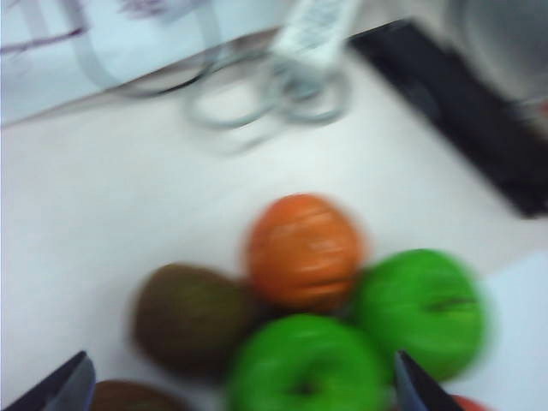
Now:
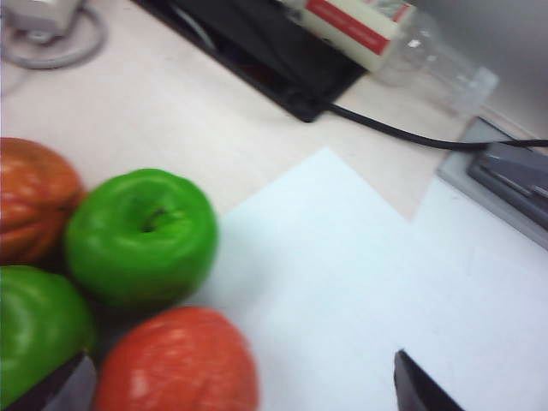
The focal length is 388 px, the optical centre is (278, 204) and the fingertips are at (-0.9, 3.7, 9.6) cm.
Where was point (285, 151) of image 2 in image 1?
[506, 244]
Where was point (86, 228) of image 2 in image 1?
[385, 296]
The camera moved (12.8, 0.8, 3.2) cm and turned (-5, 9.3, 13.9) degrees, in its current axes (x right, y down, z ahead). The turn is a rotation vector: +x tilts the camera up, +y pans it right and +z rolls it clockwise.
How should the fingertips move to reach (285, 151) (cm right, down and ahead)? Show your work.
Match in image 1: (506, 244)
Lens distortion: small
Corrected for the turn = (506, 244) rotated by (5, -9.3, -13.9) degrees = (427, 164)
Parallax in x = 427 - 285 = 142 px
Pixels from centre = 427 - 278 = 149 px
Depth = (focal length × move right - pixels from centre × move ahead) / parallax = (388 × 12.8 - 149 × 3.2) / 142 = (4966.4 - 476.8) / 142 = 4489.6 / 142 = 31.6 cm
Right of the camera = (x - centre x) × depth / focal length = (285 - 278) × 31.6 / 388 = 0.6 cm
Down from the camera = (y - centre y) × depth / focal length = (151 - 204) × 31.6 / 388 = -4.3 cm
Offset = (right, down, depth) - fingertips = (0.6, -4.3, 31.6) - (-0.9, 3.7, 9.6) = (1.5, -8.0, 22.0) cm
If I closed now, would that point be between the fingertips? no
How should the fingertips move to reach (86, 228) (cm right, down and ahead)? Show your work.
Match in image 1: (385, 296)
Lens distortion: small
Corrected for the turn = (385, 296) rotated by (5, -9.3, -13.9) degrees = (333, 239)
Parallax in x = 333 - 86 = 247 px
Pixels from centre = 333 - 278 = 55 px
Depth = (focal length × move right - pixels from centre × move ahead) / parallax = (388 × 12.8 - 55 × 3.2) / 247 = (4966.4 - 176) / 247 = 4790.4 / 247 = 19.4 cm
Right of the camera = (x - centre x) × depth / focal length = (86 - 278) × 19.4 / 388 = -9.6 cm
Down from the camera = (y - centre y) × depth / focal length = (228 - 204) × 19.4 / 388 = 1.2 cm
Offset = (right, down, depth) - fingertips = (-9.6, 1.2, 19.4) - (-0.9, 3.7, 9.6) = (-8.7, -2.5, 9.8) cm
If I closed now, would that point be between the fingertips? no
